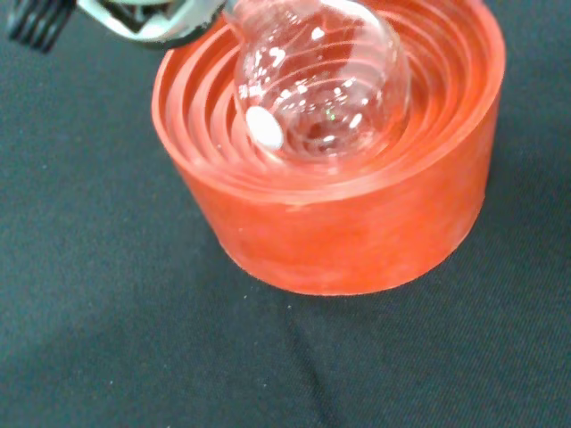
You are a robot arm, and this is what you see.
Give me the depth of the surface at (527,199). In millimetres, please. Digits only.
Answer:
169
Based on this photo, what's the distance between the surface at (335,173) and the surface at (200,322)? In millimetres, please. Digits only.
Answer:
62
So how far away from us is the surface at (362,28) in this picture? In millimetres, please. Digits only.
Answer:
139
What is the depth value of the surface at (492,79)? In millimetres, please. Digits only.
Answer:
132
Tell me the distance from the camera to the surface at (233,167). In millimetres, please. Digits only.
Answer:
149
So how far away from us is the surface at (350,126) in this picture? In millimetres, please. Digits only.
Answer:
147
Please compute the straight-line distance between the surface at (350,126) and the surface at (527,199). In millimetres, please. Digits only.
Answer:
64
